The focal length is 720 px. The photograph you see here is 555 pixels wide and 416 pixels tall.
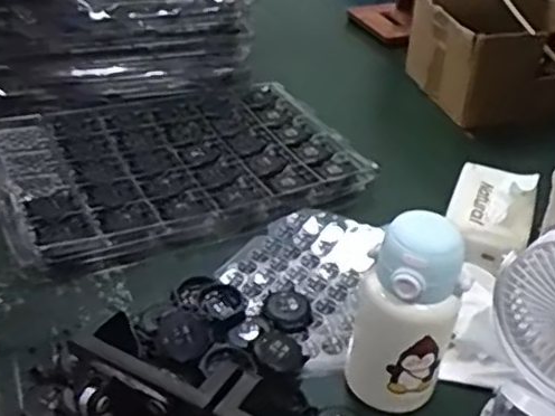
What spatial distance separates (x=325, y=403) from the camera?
655mm

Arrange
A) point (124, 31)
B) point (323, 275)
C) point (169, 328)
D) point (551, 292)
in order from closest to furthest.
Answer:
point (551, 292), point (169, 328), point (323, 275), point (124, 31)

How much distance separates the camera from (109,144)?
97.2 centimetres

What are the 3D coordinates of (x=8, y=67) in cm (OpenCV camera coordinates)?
(-39.1, -20.4, 105.3)

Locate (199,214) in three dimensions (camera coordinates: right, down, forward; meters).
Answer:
(-0.090, 0.007, 0.839)

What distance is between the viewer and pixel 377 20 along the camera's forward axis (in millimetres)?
1427

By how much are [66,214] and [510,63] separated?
661mm

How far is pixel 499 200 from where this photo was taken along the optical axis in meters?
0.807

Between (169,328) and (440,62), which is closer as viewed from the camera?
(169,328)

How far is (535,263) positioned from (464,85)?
0.558 metres

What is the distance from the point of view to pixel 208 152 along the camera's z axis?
959 mm

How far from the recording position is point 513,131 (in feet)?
3.649

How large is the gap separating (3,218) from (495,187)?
0.573 meters

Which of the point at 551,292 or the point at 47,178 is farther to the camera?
the point at 47,178

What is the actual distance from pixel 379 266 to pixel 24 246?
0.416 m

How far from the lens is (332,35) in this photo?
1528 mm

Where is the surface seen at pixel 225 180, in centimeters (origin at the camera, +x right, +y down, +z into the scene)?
(-6.6, -3.5, 91.3)

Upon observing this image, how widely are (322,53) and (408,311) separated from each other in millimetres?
1015

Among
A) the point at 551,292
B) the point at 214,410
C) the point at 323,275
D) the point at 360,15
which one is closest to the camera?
the point at 214,410

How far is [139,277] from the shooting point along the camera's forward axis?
2.638ft

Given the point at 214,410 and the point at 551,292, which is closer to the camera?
the point at 214,410

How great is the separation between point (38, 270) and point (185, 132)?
0.324 metres

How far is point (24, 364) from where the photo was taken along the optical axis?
0.664 m
